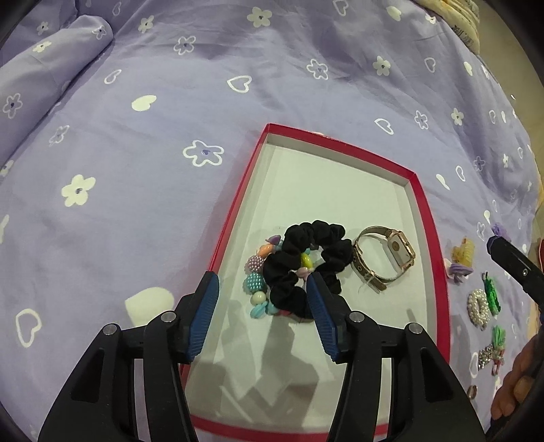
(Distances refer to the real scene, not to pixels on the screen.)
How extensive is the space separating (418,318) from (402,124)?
0.33m

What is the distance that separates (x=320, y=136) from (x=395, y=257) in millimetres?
159

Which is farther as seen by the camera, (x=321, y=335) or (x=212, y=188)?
(x=212, y=188)

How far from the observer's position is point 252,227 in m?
0.18

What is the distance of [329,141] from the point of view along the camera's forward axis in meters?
0.23

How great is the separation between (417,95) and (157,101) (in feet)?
1.59

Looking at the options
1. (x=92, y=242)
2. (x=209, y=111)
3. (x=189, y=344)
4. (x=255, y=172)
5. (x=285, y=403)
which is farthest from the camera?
(x=209, y=111)

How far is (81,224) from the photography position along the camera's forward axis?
0.14 m

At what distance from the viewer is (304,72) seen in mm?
271

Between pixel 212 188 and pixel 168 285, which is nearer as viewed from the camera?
pixel 168 285

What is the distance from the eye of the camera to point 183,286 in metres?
0.14

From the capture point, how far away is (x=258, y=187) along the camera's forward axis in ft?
0.66

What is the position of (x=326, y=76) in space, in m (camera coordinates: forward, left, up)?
(0.279, -0.108, 0.250)

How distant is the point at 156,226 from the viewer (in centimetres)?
15.3

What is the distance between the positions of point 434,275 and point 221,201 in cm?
22.4

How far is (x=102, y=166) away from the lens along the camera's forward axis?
16.8 centimetres

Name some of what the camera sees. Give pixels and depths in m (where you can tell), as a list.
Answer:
- black scrunchie [326,245]: 0.156 m
- rose-gold watch [384,255]: 0.181 m
- pearl clip [478,308]
- red-rimmed tray [238,218]: 0.175 m
- colourful bead bracelet [255,282]

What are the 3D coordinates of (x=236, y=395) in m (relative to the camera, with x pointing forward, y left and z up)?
(0.105, 0.018, -0.115)
